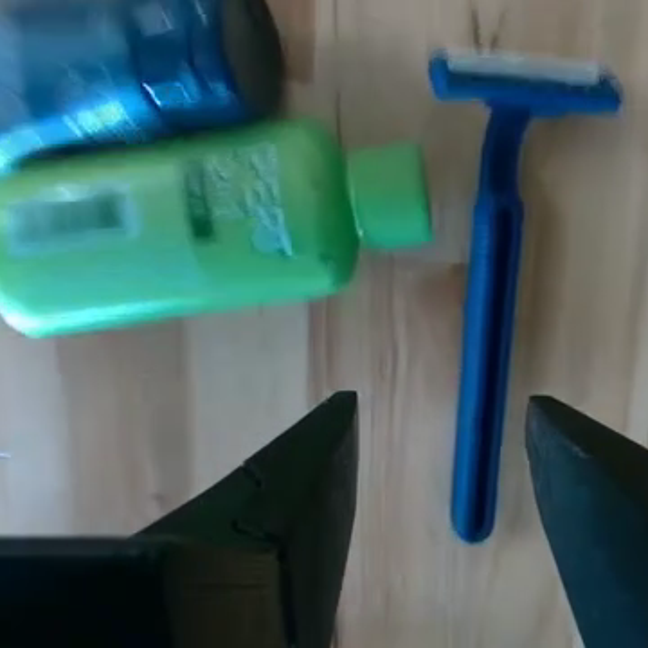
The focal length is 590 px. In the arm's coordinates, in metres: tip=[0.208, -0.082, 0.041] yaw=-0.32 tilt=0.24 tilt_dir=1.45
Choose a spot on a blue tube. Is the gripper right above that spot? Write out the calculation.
Blue tube: at (63, 81)
Going straight down, the gripper lands at: (437, 389)
Error right in the image ≈ -0.075 m
Error up in the image ≈ 0.068 m
Image right, in the arm's axes = (cos(yaw), sin(yaw)) = (cos(-0.32), sin(-0.32)) = (0.949, -0.315)
Image up, in the arm's axes = (-sin(yaw), cos(yaw)) = (0.315, 0.949)
Move = error right × image right + error up × image up = -0.075 × (0.949, -0.315) + 0.068 × (0.315, 0.949) = (-0.050, 0.088) m
Goal = tip + move = (0.208, -0.082) + (-0.050, 0.088) = (0.158, 0.006) m
Distance to move = √((-0.050)² + 0.088²) = 0.101 m
Lined up (within 0.02 m)? 0.101 ≥ 0.02, so no
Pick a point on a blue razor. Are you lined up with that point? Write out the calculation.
Blue razor: at (485, 290)
Going straight down, the gripper lands at: (437, 389)
Error right in the image ≈ 0.011 m
Error up in the image ≈ 0.025 m
Image right, in the arm's axes = (cos(yaw), sin(yaw)) = (cos(-0.32), sin(-0.32)) = (0.949, -0.315)
Image up, in the arm's axes = (-sin(yaw), cos(yaw)) = (0.315, 0.949)
Move = error right × image right + error up × image up = 0.011 × (0.949, -0.315) + 0.025 × (0.315, 0.949) = (0.018, 0.020) m
Goal = tip + move = (0.208, -0.082) + (0.018, 0.020) = (0.226, -0.062) m
Distance to move = √(0.018² + 0.020²) = 0.027 m
Lined up (within 0.02 m)? 0.027 ≥ 0.02, so no
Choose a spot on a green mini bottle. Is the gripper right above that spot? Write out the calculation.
Green mini bottle: at (197, 224)
Going straight down, the gripper lands at: (437, 389)
Error right in the image ≈ -0.049 m
Error up in the image ≈ 0.040 m
Image right, in the arm's axes = (cos(yaw), sin(yaw)) = (cos(-0.32), sin(-0.32)) = (0.949, -0.315)
Image up, in the arm's axes = (-sin(yaw), cos(yaw)) = (0.315, 0.949)
Move = error right × image right + error up × image up = -0.049 × (0.949, -0.315) + 0.040 × (0.315, 0.949) = (-0.034, 0.053) m
Goal = tip + move = (0.208, -0.082) + (-0.034, 0.053) = (0.174, -0.029) m
Distance to move = √((-0.034)² + 0.053²) = 0.063 m
Lined up (within 0.02 m)? 0.063 ≥ 0.02, so no
